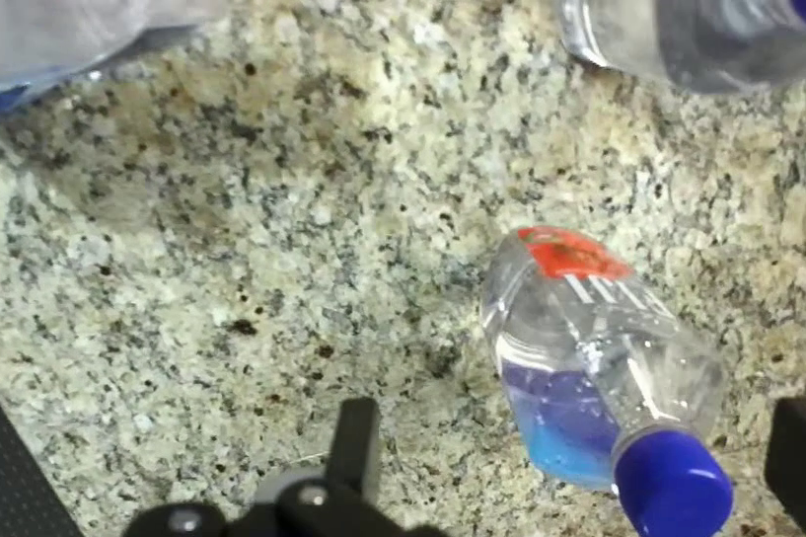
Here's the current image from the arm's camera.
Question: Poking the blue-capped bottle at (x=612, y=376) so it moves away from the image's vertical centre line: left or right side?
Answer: Left.

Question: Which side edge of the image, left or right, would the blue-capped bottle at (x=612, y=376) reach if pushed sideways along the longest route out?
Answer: Left.

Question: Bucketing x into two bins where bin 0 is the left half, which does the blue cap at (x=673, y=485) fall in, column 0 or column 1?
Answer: Column 1.

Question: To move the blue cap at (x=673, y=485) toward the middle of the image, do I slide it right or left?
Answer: Left.

